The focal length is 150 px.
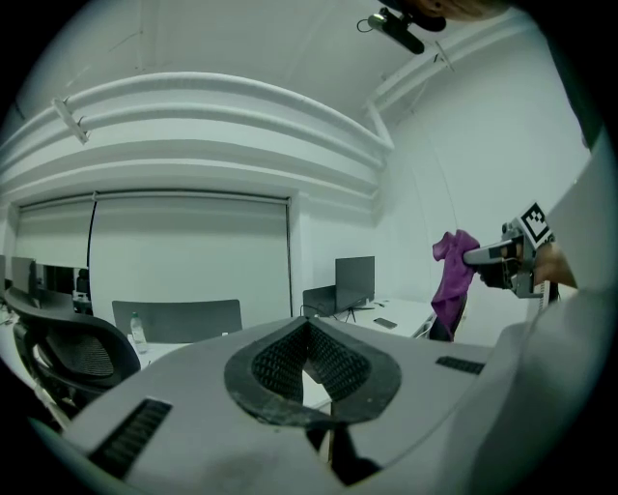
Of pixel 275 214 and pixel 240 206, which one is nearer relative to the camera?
pixel 240 206

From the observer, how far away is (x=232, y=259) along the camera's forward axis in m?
1.02

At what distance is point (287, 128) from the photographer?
740 mm

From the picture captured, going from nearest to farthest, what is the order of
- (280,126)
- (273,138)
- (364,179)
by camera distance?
(280,126)
(273,138)
(364,179)

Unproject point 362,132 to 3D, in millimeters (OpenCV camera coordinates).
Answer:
(363, -755, 792)

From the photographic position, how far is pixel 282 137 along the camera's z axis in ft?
3.28

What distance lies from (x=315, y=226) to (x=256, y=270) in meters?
0.59

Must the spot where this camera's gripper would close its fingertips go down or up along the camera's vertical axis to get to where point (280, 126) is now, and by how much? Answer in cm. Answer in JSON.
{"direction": "up", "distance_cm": 77.3}

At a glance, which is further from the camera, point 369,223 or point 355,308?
point 369,223

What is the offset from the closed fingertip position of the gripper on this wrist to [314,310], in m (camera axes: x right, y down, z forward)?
(0.037, 0.414, 0.888)

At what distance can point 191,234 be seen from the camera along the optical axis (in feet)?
2.94

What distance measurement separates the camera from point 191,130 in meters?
0.67

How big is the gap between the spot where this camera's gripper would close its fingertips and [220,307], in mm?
838

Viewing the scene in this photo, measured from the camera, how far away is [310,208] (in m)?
1.20

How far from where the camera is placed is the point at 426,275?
1169 mm

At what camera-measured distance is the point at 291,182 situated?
1.11 meters

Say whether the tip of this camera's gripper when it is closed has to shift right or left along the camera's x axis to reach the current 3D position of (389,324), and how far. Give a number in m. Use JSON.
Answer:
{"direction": "right", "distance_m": 0.520}

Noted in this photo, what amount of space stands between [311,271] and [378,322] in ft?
1.97

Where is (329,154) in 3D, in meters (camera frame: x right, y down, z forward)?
(0.203, -0.865, 1.227)

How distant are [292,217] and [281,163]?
0.45 metres

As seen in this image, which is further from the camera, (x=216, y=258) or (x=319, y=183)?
(x=319, y=183)

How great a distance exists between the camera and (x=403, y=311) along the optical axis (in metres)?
0.97

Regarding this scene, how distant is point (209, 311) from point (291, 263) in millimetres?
712

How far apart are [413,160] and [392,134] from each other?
1.657 ft

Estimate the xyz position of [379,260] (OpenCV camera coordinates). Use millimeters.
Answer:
(811, 165, 1564)

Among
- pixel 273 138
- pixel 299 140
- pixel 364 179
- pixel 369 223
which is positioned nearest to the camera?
pixel 273 138

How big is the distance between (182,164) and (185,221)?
1.329ft
